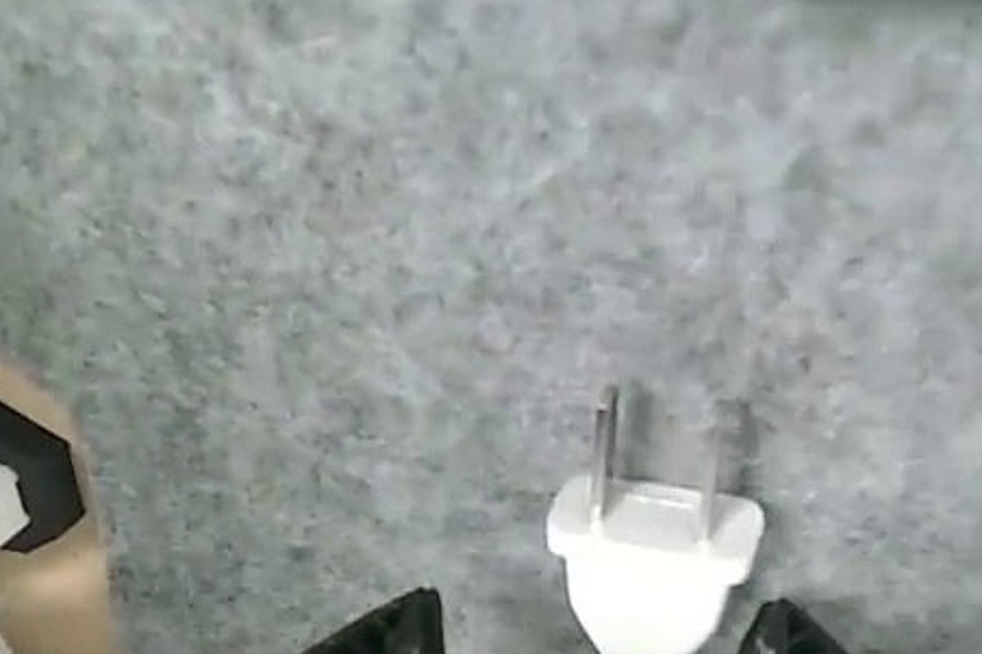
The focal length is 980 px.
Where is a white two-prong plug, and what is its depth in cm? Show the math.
Position in the image: (655, 552)
Endpoints: (549, 539), (720, 618)
Apparent size = √((720 - 549)² + (618 - 539)²) = 188 px
Actual size ≈ 2.3 cm
Distance = focal length × actual size / apparent size = 980 × 2.3 / 188 = 12.0 cm
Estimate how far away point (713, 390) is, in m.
0.115
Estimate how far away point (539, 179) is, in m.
0.107
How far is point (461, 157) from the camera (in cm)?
10.8
